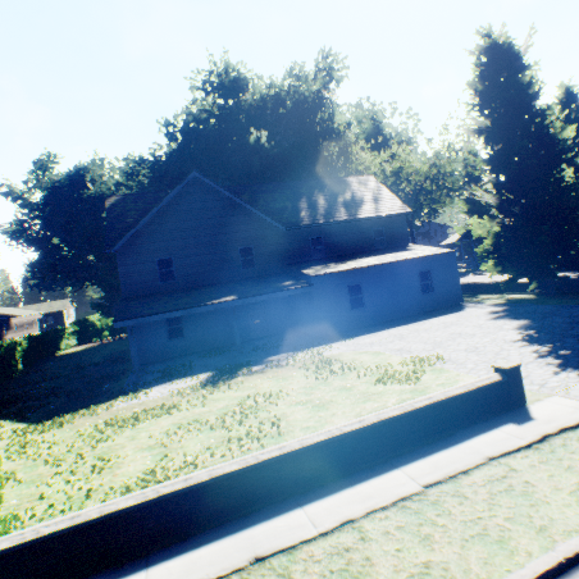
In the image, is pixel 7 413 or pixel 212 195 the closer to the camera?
pixel 7 413

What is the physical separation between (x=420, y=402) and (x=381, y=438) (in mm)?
1060

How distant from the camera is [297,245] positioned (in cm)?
2835

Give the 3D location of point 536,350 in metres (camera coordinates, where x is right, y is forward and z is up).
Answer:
(7.91, 12.63, -1.93)

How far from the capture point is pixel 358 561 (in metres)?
5.33

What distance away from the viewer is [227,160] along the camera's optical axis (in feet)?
137

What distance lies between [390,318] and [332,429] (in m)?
17.9

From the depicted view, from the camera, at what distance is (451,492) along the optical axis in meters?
6.24

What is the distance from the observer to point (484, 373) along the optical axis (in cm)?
1148

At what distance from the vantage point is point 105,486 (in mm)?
9506

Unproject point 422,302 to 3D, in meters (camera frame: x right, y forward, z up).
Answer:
(8.40, 25.28, -0.78)

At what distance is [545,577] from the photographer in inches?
177

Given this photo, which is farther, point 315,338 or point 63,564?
point 315,338

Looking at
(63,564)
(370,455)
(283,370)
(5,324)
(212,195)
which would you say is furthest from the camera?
(5,324)

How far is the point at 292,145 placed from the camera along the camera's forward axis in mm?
39595

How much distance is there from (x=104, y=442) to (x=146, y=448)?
1830 mm

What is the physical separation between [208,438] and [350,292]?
584 inches

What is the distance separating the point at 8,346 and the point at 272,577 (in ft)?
97.1

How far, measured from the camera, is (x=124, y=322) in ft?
68.1

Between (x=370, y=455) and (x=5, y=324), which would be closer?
(x=370, y=455)

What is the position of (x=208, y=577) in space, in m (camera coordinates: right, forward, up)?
(-0.99, 5.76, -3.61)

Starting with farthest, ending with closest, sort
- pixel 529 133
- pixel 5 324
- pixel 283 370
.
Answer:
pixel 5 324 → pixel 529 133 → pixel 283 370

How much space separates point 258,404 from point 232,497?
5.90m
